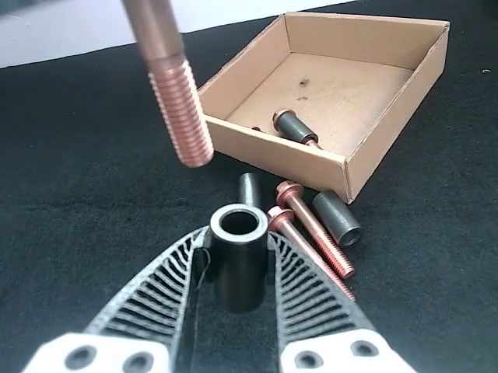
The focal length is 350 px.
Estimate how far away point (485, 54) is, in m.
0.284
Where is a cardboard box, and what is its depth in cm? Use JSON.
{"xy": [353, 74], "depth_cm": 31.1}
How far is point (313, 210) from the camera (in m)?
0.233
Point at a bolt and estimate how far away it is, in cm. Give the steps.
Pixel: (289, 190)
Edge pixels: (282, 183), (341, 277)
Apparent size = sqrt((341 - 282)^2 + (277 - 183)^2) = 111 px
Real size ≈ 6.9 cm
Distance = focal length * real size / apparent size = 350 * 6.9 / 111 = 21.8 cm
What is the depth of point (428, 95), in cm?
27.5
